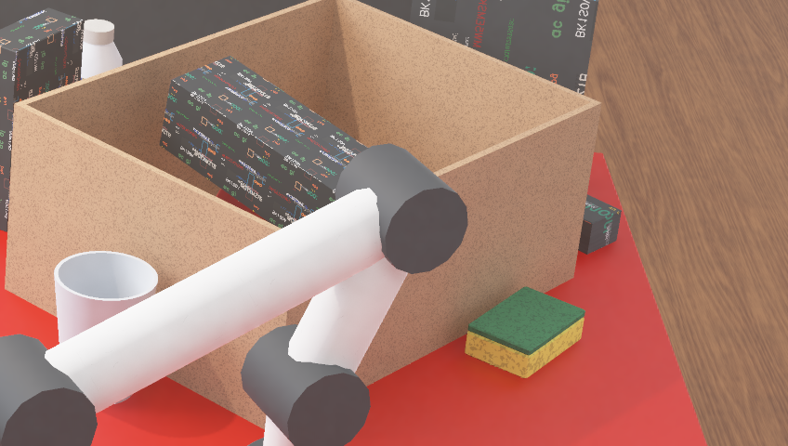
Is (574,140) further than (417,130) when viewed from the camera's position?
No

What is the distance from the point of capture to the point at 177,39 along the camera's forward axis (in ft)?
9.262

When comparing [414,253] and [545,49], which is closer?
[414,253]

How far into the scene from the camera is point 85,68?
7.985 feet

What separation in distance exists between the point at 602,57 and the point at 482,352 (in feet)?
9.599

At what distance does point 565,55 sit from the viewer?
2408 millimetres

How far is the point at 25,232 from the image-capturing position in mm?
2164

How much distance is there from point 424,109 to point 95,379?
0.702 meters

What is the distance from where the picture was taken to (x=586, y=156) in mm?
2272

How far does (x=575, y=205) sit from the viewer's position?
7.509ft

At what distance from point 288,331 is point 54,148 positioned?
0.992 ft

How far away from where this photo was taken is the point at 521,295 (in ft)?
7.326

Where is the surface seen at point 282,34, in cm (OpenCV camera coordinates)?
(-10.0, -16.8, 236.5)

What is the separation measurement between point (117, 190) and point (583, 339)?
42.7cm

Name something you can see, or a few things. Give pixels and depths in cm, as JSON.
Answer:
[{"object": "box", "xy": [255, 141], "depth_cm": 214.0}]

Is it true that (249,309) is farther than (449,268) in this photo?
No

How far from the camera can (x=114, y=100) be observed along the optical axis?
221.4 cm

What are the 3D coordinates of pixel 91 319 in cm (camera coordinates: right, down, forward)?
(-23.0, 7.3, 200.9)
